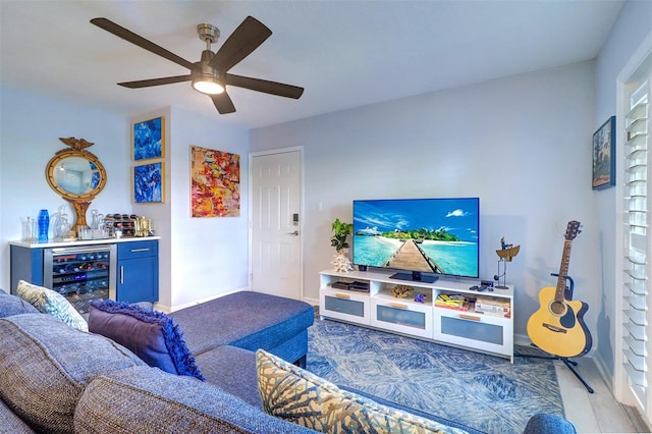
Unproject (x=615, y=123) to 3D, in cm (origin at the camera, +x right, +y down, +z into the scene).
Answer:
(180, -58, 191)

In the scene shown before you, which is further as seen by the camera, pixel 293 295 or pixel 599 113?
pixel 293 295

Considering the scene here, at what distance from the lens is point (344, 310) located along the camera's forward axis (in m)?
3.07

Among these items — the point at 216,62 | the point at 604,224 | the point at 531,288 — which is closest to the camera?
the point at 216,62

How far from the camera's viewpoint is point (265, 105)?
3.39 m

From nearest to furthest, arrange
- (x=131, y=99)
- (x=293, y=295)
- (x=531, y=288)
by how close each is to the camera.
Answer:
1. (x=531, y=288)
2. (x=131, y=99)
3. (x=293, y=295)

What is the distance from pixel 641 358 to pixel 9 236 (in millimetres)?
4981

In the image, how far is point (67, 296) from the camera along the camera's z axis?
3.03 meters

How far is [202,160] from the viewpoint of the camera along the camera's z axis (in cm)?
373

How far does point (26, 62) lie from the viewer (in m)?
2.45

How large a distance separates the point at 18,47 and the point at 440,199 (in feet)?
11.3

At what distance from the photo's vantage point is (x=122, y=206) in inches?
151

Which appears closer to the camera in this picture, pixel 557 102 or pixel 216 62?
pixel 216 62

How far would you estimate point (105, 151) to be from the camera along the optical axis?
12.1 feet

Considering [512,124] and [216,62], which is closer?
[216,62]

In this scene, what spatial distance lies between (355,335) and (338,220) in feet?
3.96

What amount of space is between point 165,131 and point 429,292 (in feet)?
10.9

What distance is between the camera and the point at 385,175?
333 cm

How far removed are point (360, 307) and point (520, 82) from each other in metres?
2.47

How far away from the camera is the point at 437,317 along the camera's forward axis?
2.60 m

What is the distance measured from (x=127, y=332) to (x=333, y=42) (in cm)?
210

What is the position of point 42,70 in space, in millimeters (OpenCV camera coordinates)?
(-2387, -1230, 2588)

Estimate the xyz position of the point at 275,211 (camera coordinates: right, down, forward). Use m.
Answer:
(-0.68, -0.08, 4.12)
